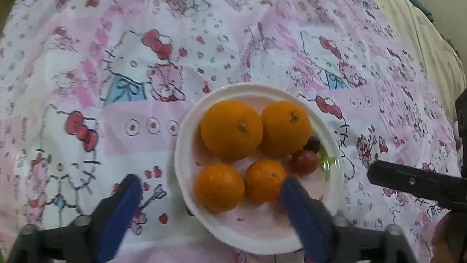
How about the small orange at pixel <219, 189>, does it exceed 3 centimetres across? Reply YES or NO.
YES

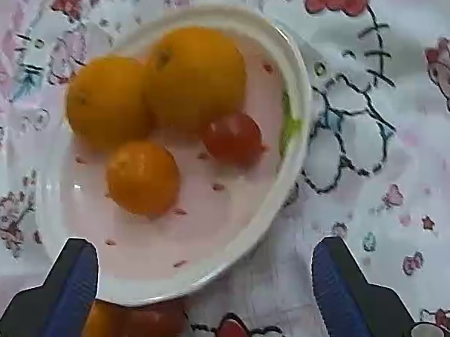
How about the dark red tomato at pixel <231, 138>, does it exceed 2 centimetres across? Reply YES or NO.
YES

